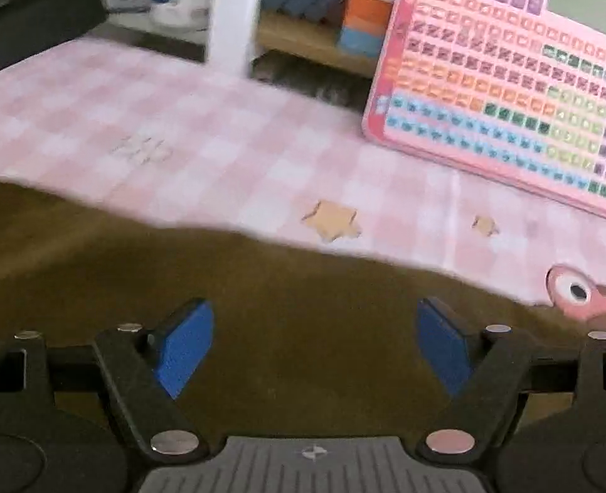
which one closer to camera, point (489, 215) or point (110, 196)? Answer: point (110, 196)
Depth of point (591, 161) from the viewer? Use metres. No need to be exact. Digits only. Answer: 0.33
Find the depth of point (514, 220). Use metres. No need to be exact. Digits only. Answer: 0.32
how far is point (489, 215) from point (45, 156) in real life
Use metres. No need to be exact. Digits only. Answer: 0.31
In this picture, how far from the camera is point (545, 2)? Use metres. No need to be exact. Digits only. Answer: 0.31
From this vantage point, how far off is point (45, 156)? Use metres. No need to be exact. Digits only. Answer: 0.28
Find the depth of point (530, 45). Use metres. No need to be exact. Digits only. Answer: 0.32
